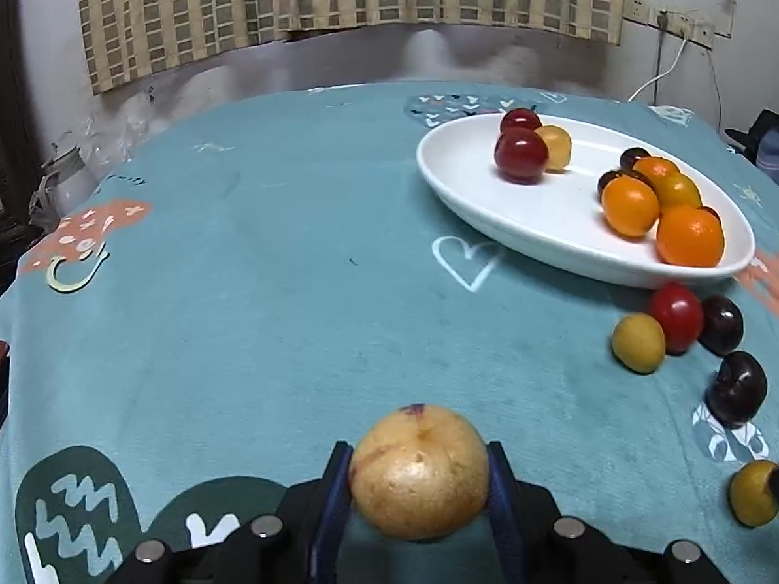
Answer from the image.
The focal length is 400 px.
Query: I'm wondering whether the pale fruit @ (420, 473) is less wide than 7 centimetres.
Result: yep
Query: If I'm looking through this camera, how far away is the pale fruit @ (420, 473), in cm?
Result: 9.7 centimetres
